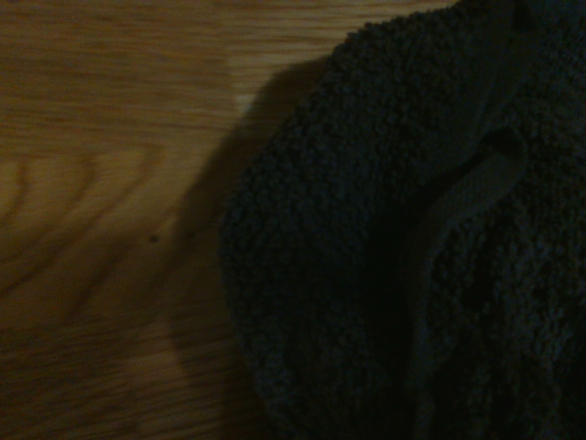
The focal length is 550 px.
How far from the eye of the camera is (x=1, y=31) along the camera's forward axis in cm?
16.1

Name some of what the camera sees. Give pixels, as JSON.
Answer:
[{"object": "cloth", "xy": [385, 257]}]
